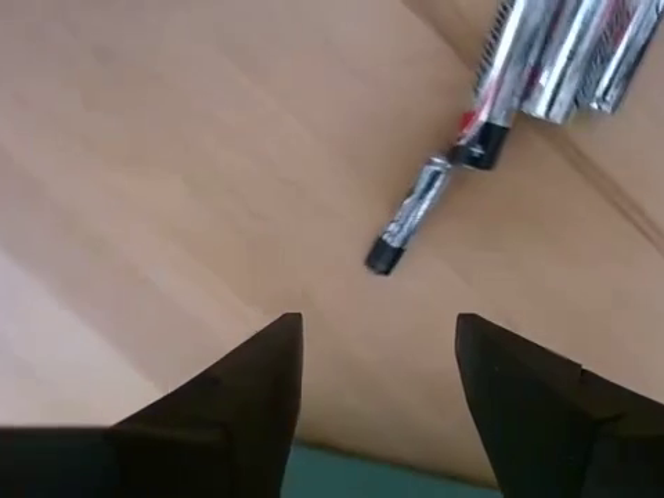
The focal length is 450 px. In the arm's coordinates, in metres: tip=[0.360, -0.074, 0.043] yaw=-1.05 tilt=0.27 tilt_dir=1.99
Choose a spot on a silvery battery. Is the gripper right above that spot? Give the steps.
Silvery battery: pixel (581, 22)
Spot straight below the gripper: (417, 265)
Error right in the picture ≈ 0.040 m
Error up in the picture ≈ 0.072 m
Picture right, in the arm's axes = (cos(yaw), sin(yaw)) = (cos(-1.05), sin(-1.05)) = (0.498, -0.867)
Picture up, in the arm's axes = (-sin(yaw), cos(yaw)) = (0.867, 0.498)
Move = error right * picture right + error up * picture up = 0.040 * (0.498, -0.867) + 0.072 * (0.867, 0.498) = (0.082, 0.001) m
Goal = tip + move = (0.360, -0.074) + (0.082, 0.001) = (0.442, -0.073) m
Distance to move = sqrt(0.082^2 + 0.001^2) = 0.082 m
Lined up (within 0.02 m)? 0.082 >= 0.02, so no
